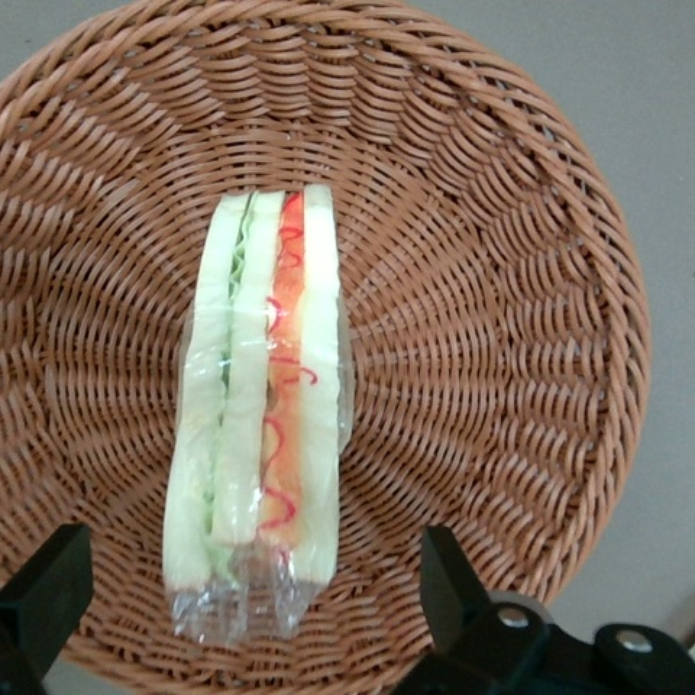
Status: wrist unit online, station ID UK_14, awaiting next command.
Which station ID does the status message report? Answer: The status message reports station ID UK_14.
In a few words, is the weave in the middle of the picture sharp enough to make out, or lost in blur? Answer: Clear enough to make out
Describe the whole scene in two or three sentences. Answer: A wrapped sandwich with pale bread and green and orange-red fillings lies in a round, brown woven basket. The basket rests on a plain grey surface. Black gripper parts reach in from the bottom left and bottom right corners.
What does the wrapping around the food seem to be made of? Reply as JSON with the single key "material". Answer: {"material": "clear plastic"}
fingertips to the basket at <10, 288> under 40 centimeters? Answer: yes
